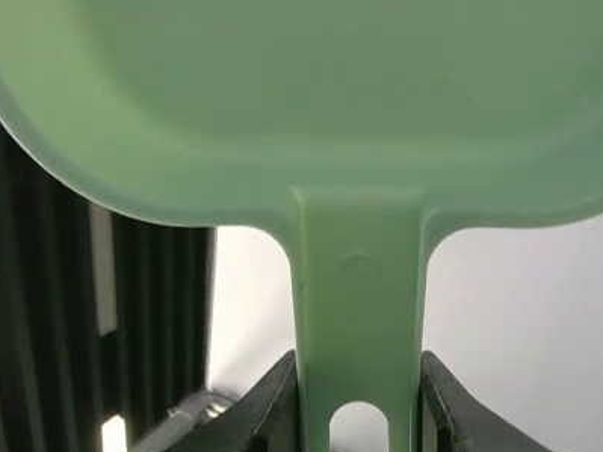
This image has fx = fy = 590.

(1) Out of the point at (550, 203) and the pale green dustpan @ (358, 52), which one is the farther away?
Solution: the pale green dustpan @ (358, 52)
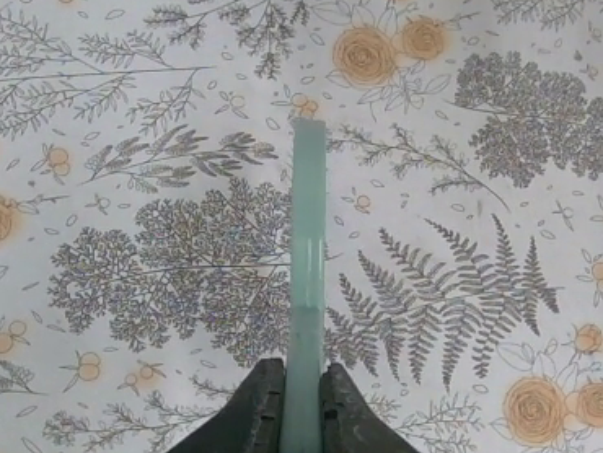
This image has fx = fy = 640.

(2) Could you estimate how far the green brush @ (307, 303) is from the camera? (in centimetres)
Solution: about 15.8 centimetres
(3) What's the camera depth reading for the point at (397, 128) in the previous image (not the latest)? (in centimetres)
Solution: about 13.1 centimetres
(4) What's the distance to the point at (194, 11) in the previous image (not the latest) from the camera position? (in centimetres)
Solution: about 12.9 centimetres
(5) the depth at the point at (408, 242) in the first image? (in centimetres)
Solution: about 11.4 centimetres
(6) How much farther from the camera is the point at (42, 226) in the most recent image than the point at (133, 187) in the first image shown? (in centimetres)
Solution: 23.4 centimetres
